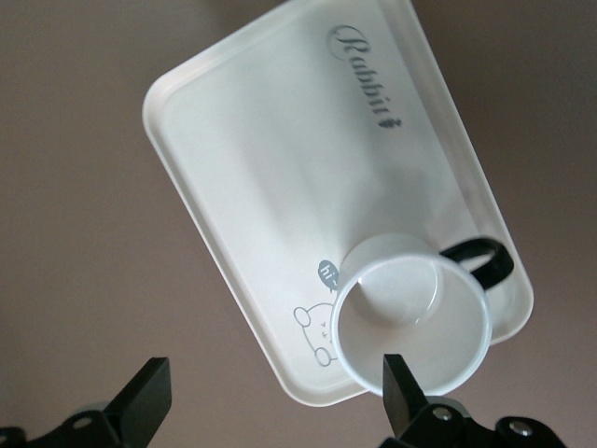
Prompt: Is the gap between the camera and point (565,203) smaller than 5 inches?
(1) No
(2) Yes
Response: 1

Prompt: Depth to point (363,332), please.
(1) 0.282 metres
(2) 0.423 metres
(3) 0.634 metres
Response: 1

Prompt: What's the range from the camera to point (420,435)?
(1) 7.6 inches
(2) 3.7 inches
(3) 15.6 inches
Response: 2

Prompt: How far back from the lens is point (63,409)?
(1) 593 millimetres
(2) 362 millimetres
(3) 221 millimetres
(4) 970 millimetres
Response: 2

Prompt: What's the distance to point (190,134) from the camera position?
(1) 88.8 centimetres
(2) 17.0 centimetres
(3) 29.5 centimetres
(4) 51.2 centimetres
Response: 3

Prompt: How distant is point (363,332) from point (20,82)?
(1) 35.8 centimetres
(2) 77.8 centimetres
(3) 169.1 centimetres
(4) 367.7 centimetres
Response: 1

